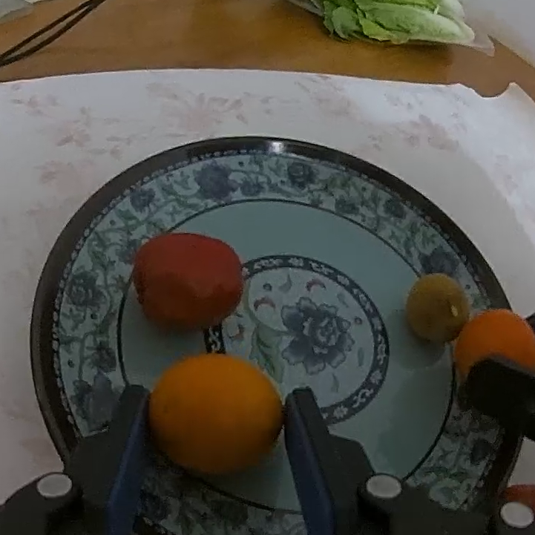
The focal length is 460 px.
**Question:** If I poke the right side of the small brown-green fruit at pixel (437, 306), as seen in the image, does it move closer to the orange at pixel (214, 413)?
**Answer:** Yes.

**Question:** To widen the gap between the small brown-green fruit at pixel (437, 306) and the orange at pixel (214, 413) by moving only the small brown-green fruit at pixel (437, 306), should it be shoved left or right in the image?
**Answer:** Right.

